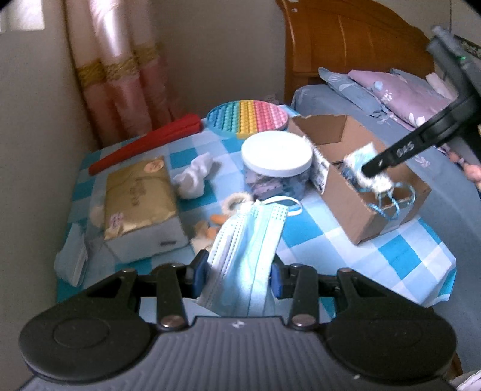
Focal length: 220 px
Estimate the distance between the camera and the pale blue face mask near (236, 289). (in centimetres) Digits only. 12.4
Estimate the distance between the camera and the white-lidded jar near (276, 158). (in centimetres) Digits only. 28.4
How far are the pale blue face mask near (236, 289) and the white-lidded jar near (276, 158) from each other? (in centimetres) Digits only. 20.0
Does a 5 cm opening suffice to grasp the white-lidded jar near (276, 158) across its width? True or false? False.
